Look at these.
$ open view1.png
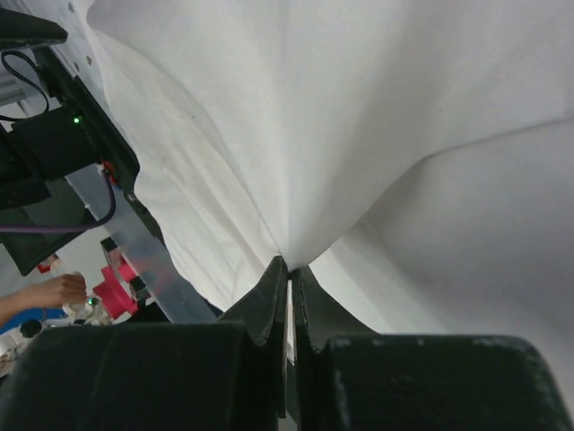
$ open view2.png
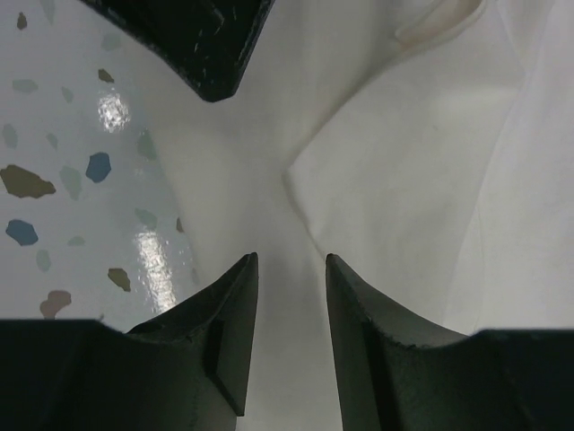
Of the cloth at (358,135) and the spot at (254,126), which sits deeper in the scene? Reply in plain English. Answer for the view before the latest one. The spot at (254,126) is deeper.
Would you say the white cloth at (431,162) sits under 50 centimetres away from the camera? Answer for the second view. yes
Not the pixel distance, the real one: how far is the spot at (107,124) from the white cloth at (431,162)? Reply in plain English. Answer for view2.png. Somewhere around 17.9 centimetres.
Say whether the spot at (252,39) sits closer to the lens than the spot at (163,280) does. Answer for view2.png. yes
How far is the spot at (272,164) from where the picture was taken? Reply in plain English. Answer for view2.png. I'd say 19.2 centimetres.
